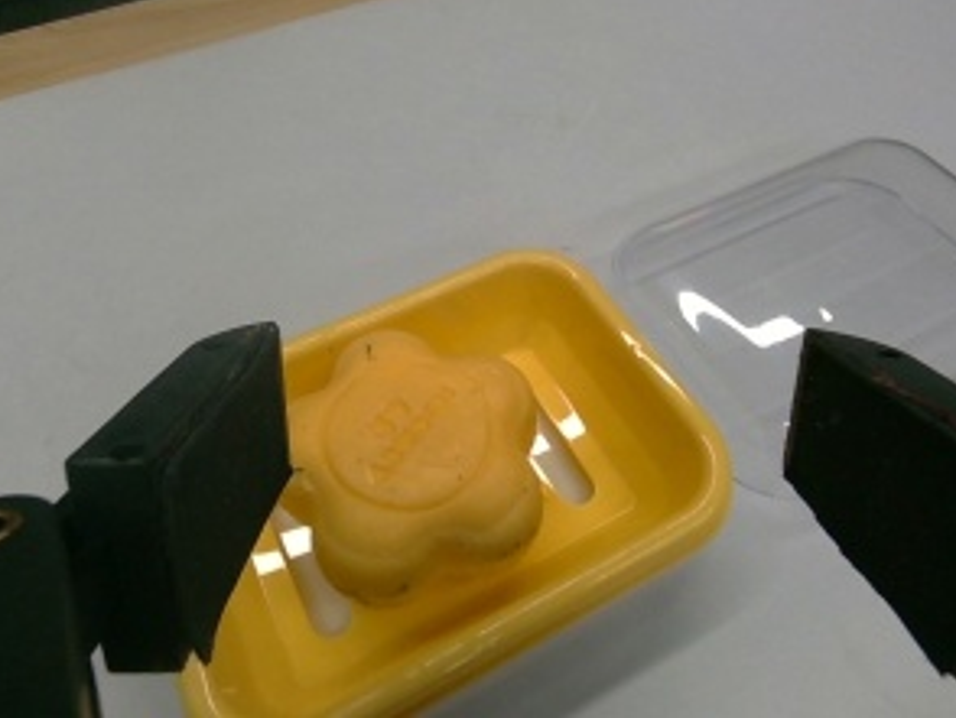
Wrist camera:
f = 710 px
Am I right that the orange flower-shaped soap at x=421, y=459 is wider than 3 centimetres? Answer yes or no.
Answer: Yes
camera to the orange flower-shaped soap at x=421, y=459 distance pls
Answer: 15.2 centimetres
